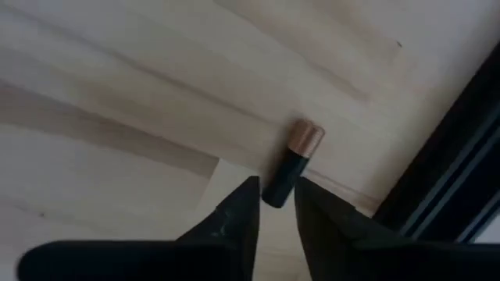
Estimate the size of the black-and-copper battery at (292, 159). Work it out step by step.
True span ≈ 5.3 cm
Edges: (268, 204), (312, 123)
Span in the image = √((312 − 268)² + (204 − 123)²) = 92 px
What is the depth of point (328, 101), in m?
0.133
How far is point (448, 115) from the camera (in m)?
0.153
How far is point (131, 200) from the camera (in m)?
0.131
